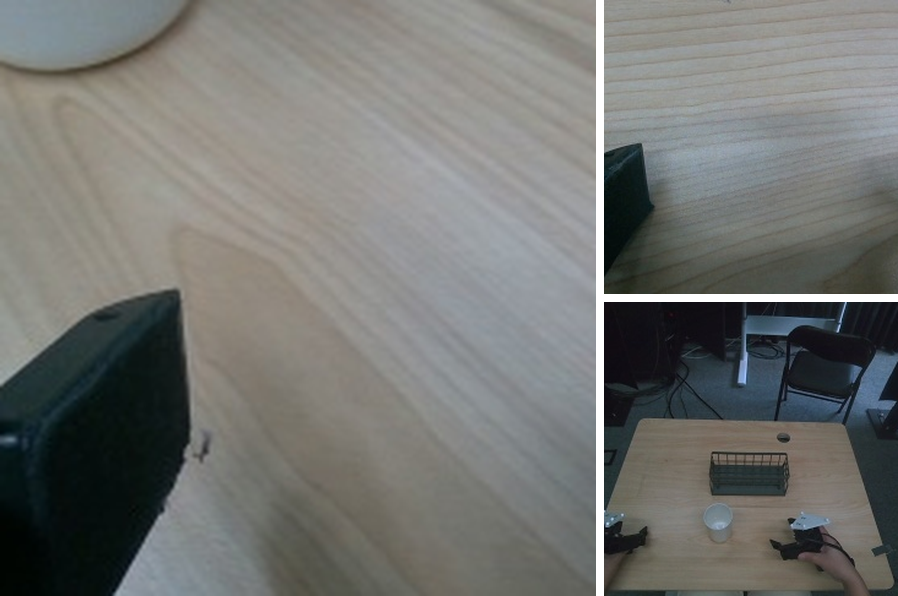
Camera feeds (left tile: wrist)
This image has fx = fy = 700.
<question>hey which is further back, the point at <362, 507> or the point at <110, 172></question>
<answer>the point at <110, 172></answer>
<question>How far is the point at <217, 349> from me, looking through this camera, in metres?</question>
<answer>0.138 m</answer>
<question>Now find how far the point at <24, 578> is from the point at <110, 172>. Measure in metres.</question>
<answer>0.118 m</answer>
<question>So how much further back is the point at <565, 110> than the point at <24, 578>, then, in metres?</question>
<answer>0.089 m</answer>
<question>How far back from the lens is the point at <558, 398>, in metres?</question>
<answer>0.119 m</answer>
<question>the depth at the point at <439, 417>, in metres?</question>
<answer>0.122 m</answer>
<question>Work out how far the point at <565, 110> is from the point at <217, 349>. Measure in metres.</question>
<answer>0.096 m</answer>
